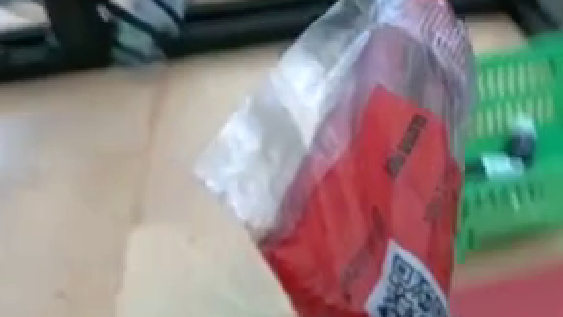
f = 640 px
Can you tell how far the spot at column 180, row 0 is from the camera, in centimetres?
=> 60.0 cm
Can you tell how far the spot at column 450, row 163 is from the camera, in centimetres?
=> 8.3 cm
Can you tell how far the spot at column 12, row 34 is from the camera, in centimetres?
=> 59.9 cm
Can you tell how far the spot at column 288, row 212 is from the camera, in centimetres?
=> 7.0 cm
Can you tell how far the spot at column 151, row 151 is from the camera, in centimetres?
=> 45.1 cm
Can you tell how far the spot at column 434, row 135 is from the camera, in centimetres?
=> 8.2 cm
